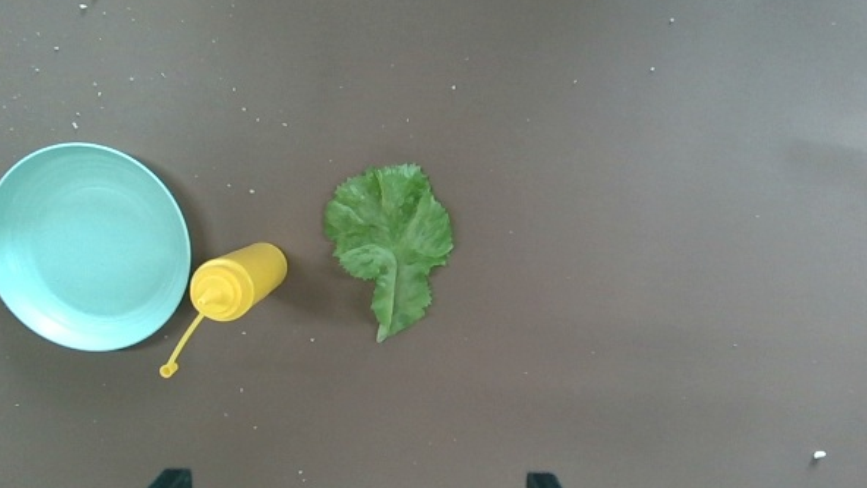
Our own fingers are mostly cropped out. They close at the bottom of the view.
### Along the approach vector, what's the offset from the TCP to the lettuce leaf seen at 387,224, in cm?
The lettuce leaf seen at 387,224 is 39.0 centimetres ahead.

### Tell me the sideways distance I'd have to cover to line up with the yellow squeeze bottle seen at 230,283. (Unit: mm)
That's 110 millimetres left.

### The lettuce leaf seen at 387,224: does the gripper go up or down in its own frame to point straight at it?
Move the gripper up.

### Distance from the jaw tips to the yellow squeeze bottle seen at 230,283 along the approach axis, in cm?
Estimated 25.1 centimetres.

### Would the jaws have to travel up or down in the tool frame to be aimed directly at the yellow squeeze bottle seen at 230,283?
Move the gripper up.

